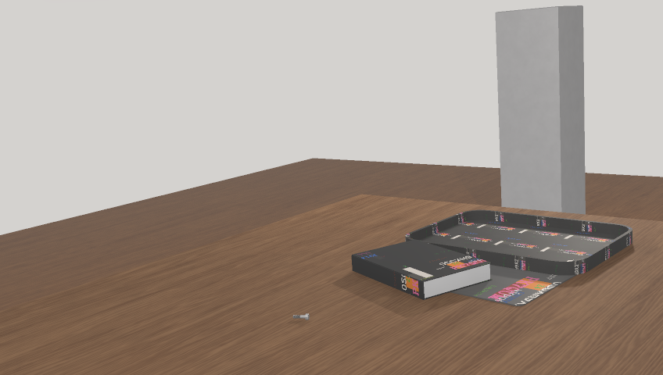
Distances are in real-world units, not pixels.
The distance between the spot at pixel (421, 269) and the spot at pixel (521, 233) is 29cm.
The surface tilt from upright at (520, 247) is 90 deg.
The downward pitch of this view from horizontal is 11 deg.
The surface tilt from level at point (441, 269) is 0 deg.
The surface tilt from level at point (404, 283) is 90 deg.
